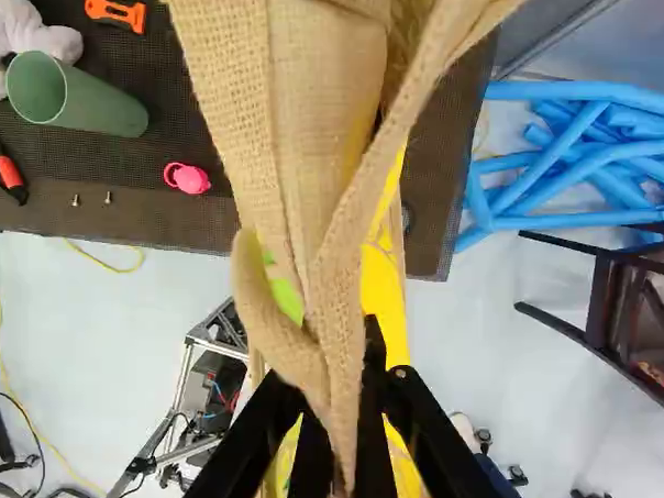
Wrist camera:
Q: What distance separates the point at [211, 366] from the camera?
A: It's 78.7 cm away.
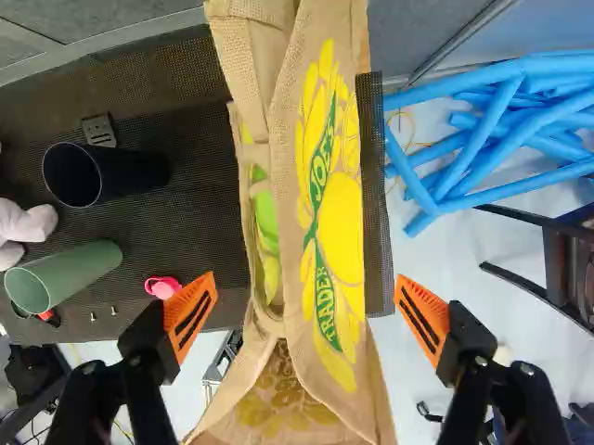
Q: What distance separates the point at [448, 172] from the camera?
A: It's 91.8 cm away.
